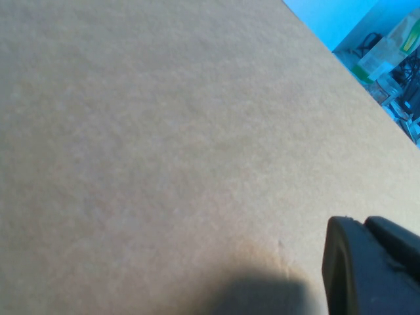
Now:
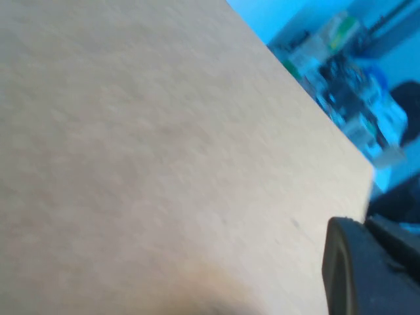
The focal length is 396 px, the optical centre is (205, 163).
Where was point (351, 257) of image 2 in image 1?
on the gripper
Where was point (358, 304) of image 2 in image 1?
on the gripper
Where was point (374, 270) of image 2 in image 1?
on the gripper
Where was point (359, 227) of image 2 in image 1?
on the gripper
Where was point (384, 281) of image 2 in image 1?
on the gripper
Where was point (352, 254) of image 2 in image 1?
on the gripper
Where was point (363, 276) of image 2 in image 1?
on the gripper
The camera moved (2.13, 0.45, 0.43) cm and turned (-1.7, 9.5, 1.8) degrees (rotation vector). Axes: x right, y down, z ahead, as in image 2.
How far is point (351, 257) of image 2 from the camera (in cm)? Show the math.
In image 1: it moves with the camera, so can't triangulate
Estimated depth ≈ 9.0 cm
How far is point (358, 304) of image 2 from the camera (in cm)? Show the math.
In image 1: it moves with the camera, so can't triangulate
Estimated depth ≈ 7.1 cm
